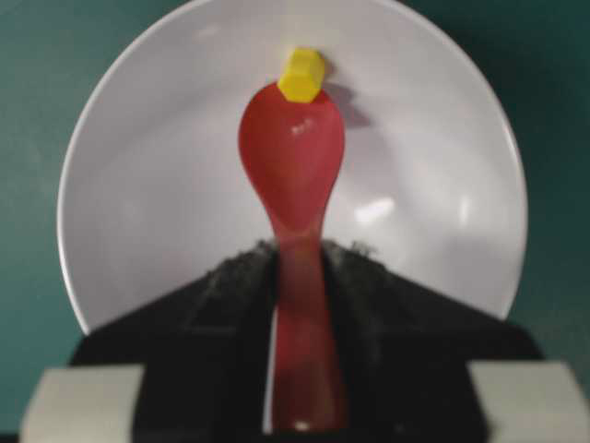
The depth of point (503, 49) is 23.1 cm.
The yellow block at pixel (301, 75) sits 19.0 cm from the camera.
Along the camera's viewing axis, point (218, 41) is 21.3 cm out.
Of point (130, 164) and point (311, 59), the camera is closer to point (311, 59).
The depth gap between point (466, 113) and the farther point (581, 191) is 3.1 cm.
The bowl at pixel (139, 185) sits 23.7 cm from the camera.
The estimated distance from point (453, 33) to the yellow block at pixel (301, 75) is 8.0 cm.
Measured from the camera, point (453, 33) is 23.5 cm away.
